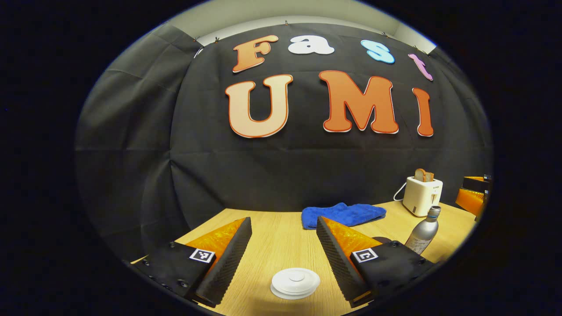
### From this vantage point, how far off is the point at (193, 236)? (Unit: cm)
34.8 cm

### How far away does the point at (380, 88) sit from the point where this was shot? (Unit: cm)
42.4 cm

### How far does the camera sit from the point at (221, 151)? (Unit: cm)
60.4 cm

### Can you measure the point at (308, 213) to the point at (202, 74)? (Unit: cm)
96.7 cm

